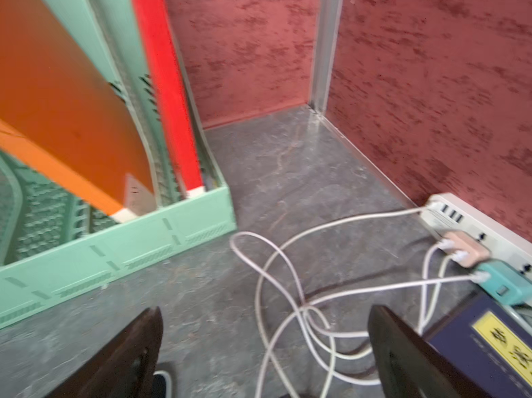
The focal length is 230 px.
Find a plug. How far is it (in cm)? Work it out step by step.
Pixel: (507, 285)
Edges: (493, 297), (514, 269)
Size in pixels = √((514 − 493)² + (297 − 269)²) = 35 px
Actual size ≈ 4.1 cm
Depth = focal length × actual size ÷ size in pixels = 230 × 4.1 ÷ 35 = 26.9 cm
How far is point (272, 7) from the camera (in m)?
0.445
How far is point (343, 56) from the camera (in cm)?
49.7
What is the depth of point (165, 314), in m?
0.281
